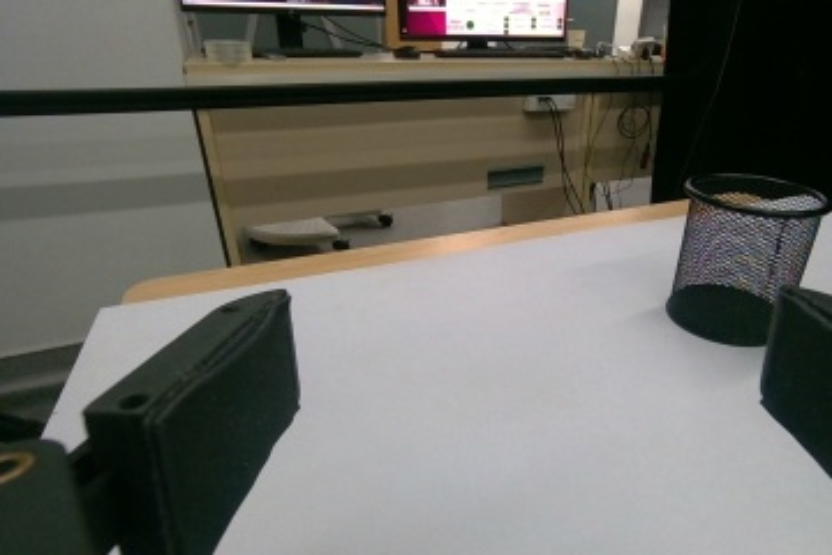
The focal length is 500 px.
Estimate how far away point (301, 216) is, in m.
1.45
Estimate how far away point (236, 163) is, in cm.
131.4
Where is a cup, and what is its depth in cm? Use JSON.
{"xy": [752, 213], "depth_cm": 30.1}
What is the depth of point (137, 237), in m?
1.25
